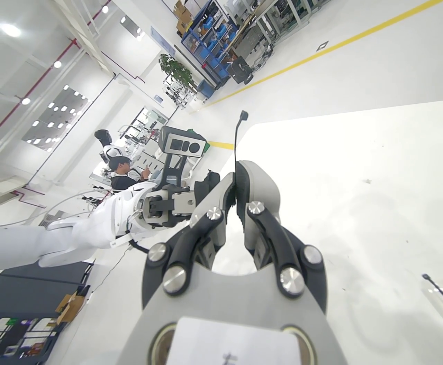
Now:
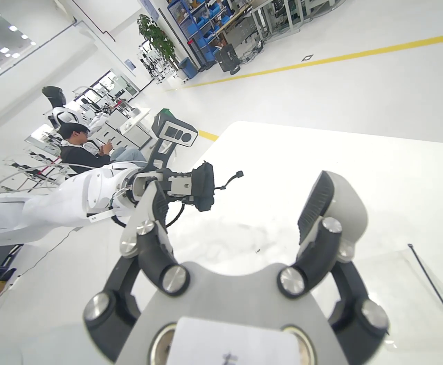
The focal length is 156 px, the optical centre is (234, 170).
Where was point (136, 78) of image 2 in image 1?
[164, 109]
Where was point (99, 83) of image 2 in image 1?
[137, 119]
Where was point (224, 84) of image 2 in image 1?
[239, 95]
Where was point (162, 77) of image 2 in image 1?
[185, 103]
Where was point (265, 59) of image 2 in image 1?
[277, 60]
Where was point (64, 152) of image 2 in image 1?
[113, 182]
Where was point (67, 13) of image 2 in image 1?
[109, 71]
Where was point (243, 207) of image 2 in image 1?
hidden
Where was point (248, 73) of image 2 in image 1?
[261, 79]
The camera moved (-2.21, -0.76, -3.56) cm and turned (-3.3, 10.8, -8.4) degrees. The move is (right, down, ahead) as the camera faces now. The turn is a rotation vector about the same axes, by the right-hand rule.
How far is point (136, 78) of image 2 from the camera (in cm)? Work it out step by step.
Same point in image 1: (164, 109)
Lens distortion: small
Corrected for the turn = (164, 109) rotated by (3.3, -10.8, 8.4) degrees = (135, 78)
Shift in x = 135 - 136 = -1 px, too small to triangulate
Depth ≈ 492.9 cm
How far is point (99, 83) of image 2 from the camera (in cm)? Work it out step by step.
Same point in image 1: (137, 119)
Lens distortion: small
Corrected for the turn = (137, 119) rotated by (3.3, -10.8, 8.4) degrees = (98, 82)
Shift in x = 98 - 99 = -1 px, too small to triangulate
Depth ≈ 431.0 cm
